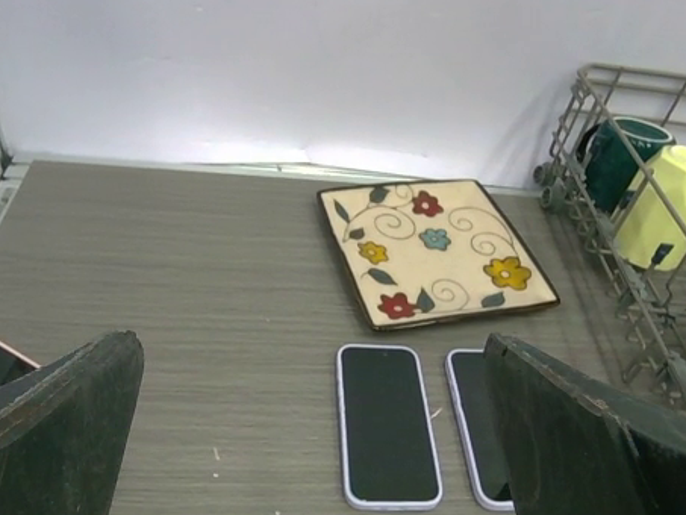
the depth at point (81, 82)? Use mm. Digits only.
675
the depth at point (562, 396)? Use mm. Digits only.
106
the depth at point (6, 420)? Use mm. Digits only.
86
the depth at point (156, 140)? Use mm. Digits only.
736
